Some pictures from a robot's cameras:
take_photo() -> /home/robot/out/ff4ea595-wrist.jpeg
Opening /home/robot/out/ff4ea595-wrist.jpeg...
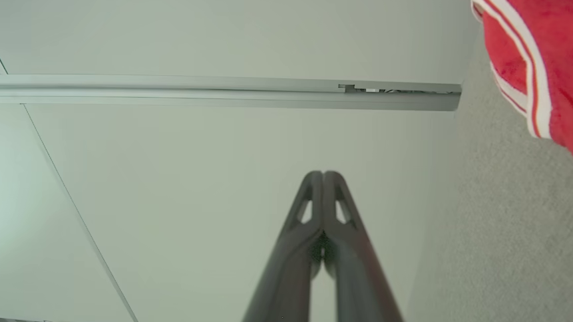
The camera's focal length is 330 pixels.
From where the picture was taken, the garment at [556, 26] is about 13 centimeters away.
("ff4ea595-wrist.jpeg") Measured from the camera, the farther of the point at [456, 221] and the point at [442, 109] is the point at [442, 109].
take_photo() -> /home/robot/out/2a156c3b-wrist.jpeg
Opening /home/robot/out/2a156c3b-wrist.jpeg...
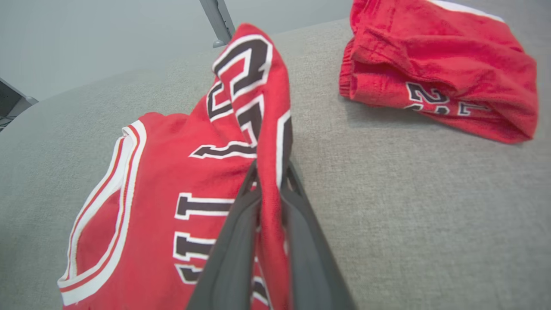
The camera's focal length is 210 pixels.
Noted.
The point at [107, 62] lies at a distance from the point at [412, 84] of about 98 centimeters.
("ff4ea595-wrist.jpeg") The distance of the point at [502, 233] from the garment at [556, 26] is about 18 centimeters.
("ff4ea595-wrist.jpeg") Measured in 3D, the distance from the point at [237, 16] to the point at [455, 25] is 44 centimeters.
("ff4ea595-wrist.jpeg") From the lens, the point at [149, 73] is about 78 centimeters away.
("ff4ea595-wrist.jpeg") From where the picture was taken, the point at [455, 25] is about 61 centimeters away.
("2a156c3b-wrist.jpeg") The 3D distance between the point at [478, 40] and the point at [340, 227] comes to 18 centimeters.
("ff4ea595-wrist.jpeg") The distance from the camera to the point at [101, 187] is 101 centimeters.
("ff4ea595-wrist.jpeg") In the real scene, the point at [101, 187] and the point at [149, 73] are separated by 42 centimeters, point to point.
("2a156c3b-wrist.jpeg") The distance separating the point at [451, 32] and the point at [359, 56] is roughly 10 centimeters.
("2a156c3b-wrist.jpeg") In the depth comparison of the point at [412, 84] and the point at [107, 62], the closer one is the point at [412, 84].
